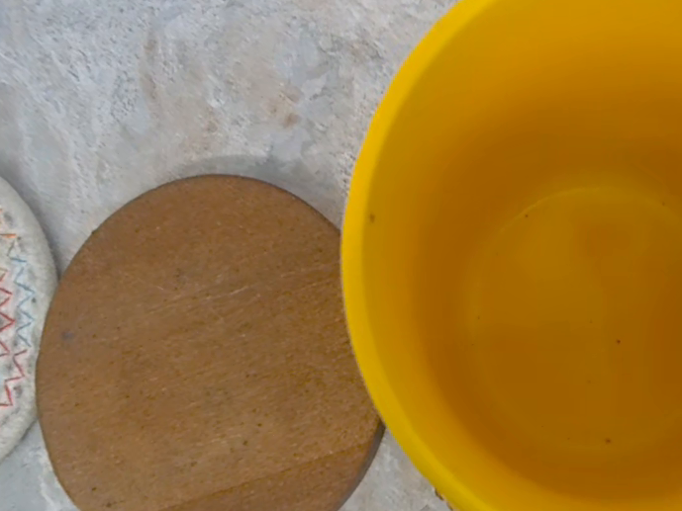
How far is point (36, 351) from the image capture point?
0.725 ft

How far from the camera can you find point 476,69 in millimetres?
104

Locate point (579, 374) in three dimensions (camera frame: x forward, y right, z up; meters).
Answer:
(0.165, 0.062, -0.029)

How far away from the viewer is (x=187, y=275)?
0.209m

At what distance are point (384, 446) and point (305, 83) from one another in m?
0.109

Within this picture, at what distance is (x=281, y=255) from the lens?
0.201 m

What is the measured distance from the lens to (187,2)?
9.45 inches

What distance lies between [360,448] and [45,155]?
0.469 feet

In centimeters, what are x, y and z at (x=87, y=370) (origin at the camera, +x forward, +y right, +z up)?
(21.4, -7.4, -3.4)

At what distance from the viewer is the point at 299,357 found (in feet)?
0.635

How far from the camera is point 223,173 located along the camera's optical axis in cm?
22.5

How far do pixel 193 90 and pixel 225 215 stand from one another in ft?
0.155

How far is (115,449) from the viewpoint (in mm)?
207

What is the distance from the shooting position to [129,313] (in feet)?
0.699

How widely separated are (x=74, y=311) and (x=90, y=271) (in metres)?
0.012

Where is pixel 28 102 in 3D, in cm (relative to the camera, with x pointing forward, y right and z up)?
(25.2, -10.1, 4.6)

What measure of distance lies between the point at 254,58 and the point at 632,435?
158mm

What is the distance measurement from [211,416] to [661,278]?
0.131m
